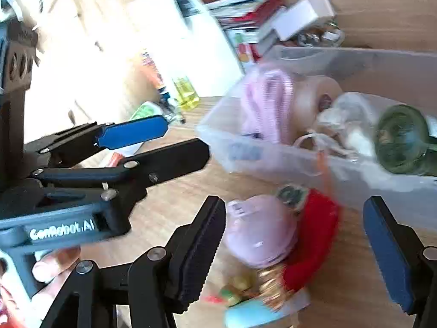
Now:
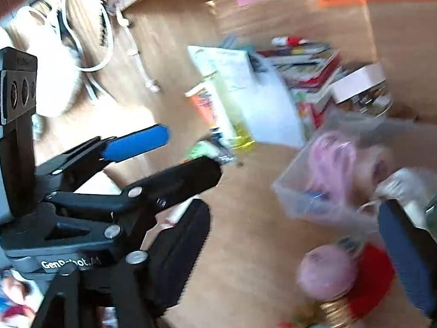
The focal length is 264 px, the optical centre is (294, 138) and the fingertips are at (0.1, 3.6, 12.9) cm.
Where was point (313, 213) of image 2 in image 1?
[248, 158]
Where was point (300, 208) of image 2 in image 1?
[234, 155]
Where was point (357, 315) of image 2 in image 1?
[297, 284]
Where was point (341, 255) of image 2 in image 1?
[278, 206]
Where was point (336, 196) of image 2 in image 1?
[270, 132]
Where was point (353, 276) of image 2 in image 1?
[292, 234]
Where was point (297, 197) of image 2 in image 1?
[229, 141]
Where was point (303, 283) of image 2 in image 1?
[230, 243]
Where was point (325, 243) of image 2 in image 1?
[261, 193]
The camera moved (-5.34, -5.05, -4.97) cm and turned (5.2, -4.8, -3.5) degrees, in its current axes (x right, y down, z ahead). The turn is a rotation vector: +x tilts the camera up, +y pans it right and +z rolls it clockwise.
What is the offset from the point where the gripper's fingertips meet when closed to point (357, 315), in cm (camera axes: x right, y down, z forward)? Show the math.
In image 1: (297, 284)
Lens distortion: too large to triangulate
Depth ≈ 20.3 cm
Right of the camera ≈ 6.0 cm
Down from the camera ≈ 16.7 cm
From the fingertips = (right, down, depth) - fingertips = (6.0, 16.7, 20.3) - (0.1, 3.6, 12.9) = (5.9, 13.1, 7.4) cm
Is that point where the fingertips would close? no
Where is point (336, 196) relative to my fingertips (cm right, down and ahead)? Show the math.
In image 1: (270, 132)
Lens distortion: small
With the camera's turn undone = (270, 132) rotated by (-5.2, 4.8, 3.5) degrees = (292, 155)
Parallax in x = 292 - 336 = -44 px
Pixels from centre = 292 - 294 = -2 px
Depth = (focal length × move right - pixels from centre × move ahead) / parallax = (264 × (-5.34) - (-2) × (-4.97)) / (-44) = (-1409.76 - 9.94) / (-44) = -1419.7 / (-44) = 32.3 cm
Right of the camera ≈ 5.2 cm
Down from the camera ≈ 7.3 cm
From the fingertips = (right, down, depth) - fingertips = (5.2, 7.3, 32.3) - (0.1, 3.6, 12.9) = (5.1, 3.7, 19.4) cm
Is that point where the fingertips would close? no
